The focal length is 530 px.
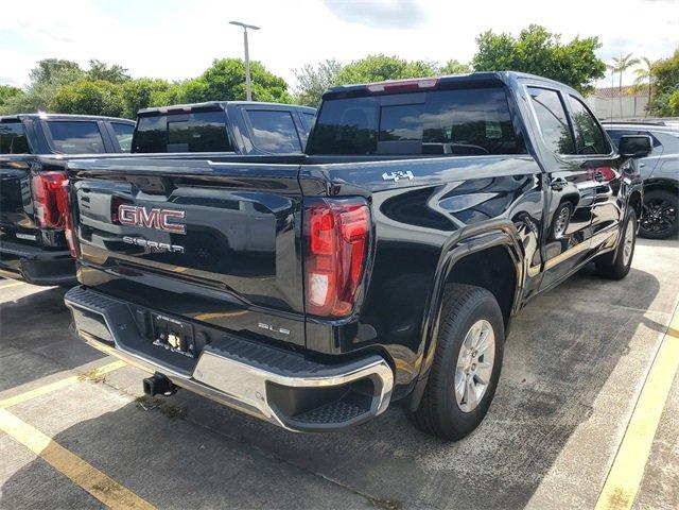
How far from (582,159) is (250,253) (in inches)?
118

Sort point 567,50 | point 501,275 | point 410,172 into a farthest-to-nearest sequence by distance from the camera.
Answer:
1. point 567,50
2. point 501,275
3. point 410,172

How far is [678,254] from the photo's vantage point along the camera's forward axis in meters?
7.16

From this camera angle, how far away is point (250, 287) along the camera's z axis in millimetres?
2162

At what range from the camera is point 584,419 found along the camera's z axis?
10.1 feet

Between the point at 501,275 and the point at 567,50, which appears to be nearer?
the point at 501,275

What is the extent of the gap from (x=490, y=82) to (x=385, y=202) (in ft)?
5.96

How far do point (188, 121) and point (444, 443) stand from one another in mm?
4843

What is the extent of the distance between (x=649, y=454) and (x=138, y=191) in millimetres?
2864

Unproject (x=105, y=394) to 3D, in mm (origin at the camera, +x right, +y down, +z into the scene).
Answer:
(-1553, 926, 3537)

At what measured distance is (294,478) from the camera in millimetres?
2615

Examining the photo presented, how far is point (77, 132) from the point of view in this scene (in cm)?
637

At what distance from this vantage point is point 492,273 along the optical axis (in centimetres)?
317

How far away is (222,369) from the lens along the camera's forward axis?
2.15 meters

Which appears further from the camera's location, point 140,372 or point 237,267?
point 140,372

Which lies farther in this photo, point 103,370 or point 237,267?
point 103,370

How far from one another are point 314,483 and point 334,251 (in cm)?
128

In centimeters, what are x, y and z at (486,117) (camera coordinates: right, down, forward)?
(98, -91, 354)

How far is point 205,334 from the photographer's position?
2.41 meters

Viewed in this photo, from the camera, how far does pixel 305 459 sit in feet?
9.10

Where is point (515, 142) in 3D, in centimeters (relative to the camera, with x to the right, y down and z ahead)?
(113, -72, 343)

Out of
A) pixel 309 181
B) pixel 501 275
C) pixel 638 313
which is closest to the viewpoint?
pixel 309 181

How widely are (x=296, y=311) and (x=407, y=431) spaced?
1347 mm
